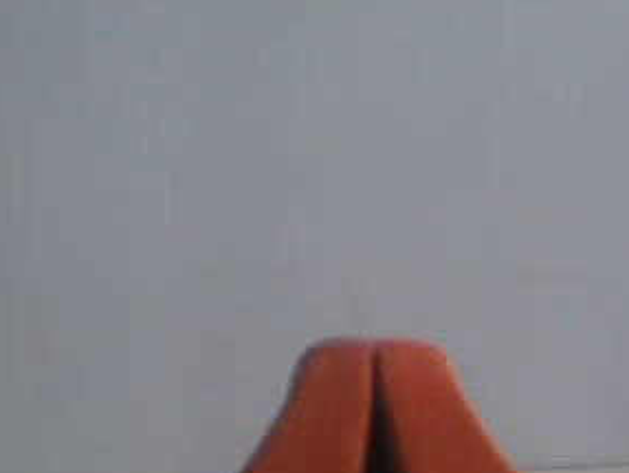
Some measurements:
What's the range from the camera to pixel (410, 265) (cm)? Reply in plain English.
Pixel (410, 265) is at a depth of 71.3 cm.

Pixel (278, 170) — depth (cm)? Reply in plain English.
Pixel (278, 170) is at a depth of 67.8 cm.

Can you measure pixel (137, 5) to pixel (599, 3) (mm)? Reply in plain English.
Measured in 3D, the distance from pixel (137, 5) to pixel (599, 3) is 287 mm.

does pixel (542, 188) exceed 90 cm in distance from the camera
no

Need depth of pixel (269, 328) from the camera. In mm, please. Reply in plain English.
The depth of pixel (269, 328) is 713 mm.

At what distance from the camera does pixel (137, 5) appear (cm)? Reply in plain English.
Pixel (137, 5) has a depth from the camera of 63.0 cm.

